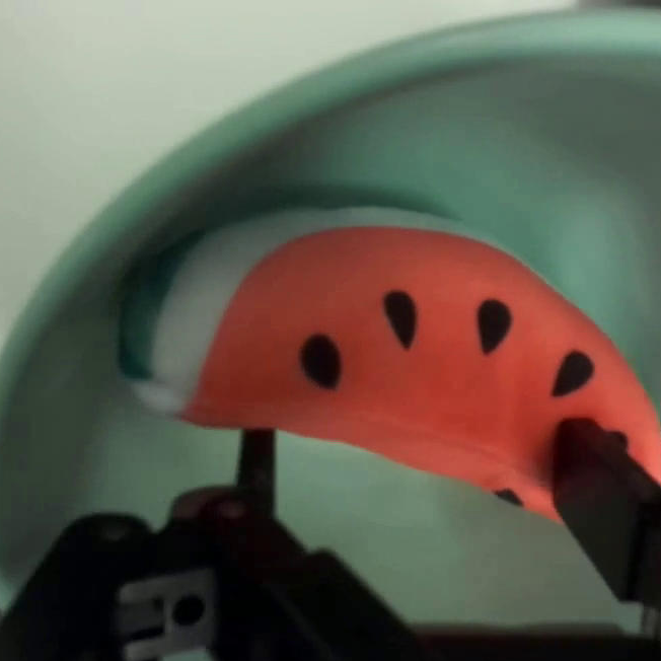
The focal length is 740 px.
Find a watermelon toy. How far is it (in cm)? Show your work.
Pixel: (336, 325)
Opposite edges: (383, 454), (444, 220)
Span in the image = sqrt((444 - 383)^2 + (454 - 220)^2) = 242 px
Physical span ≈ 5.0 cm
Distance = focal length * physical span / span in the image = 740 * 5.0 / 242 = 15.3 cm
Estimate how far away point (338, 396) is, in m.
0.143
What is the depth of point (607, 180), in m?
0.153
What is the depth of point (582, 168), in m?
0.153
